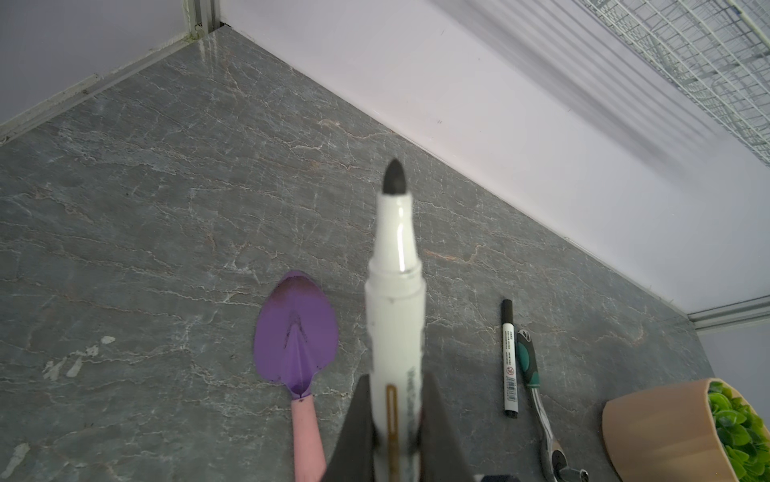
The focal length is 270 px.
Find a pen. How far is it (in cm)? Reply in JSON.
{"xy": [389, 417], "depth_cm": 6.2}
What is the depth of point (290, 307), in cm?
24.8
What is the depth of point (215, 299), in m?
0.244
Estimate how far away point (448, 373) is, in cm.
30.9
